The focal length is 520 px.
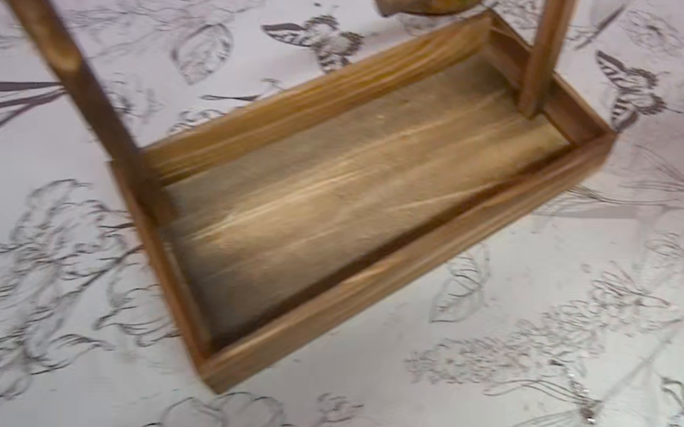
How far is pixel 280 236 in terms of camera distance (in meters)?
0.36

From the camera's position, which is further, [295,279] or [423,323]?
[295,279]

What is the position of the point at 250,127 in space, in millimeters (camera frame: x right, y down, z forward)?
(-58, -55, 382)

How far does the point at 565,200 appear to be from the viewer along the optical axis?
1.172 feet

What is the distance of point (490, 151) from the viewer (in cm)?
38.2

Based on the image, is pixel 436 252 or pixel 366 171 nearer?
pixel 436 252

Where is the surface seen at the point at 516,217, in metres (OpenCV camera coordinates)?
(0.121, 0.002, 0.344)

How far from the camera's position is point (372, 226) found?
357 millimetres

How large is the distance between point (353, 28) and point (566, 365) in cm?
32.2

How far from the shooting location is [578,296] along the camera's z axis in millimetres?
317

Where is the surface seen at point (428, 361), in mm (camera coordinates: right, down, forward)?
(53, 84, 306)

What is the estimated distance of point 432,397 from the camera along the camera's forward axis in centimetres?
29.5

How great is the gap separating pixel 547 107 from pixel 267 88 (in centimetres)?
22.2

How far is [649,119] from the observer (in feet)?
1.28

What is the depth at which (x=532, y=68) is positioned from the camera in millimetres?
365

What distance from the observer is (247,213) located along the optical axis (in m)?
0.37

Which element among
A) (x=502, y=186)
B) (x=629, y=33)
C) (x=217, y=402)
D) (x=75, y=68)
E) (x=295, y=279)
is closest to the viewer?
(x=75, y=68)

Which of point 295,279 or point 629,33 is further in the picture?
point 629,33

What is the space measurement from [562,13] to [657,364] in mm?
220

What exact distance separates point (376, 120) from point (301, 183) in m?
0.08

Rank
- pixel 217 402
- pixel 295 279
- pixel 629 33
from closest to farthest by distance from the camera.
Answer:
1. pixel 217 402
2. pixel 295 279
3. pixel 629 33

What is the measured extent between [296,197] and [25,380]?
0.18 meters

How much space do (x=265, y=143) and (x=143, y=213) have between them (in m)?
0.10
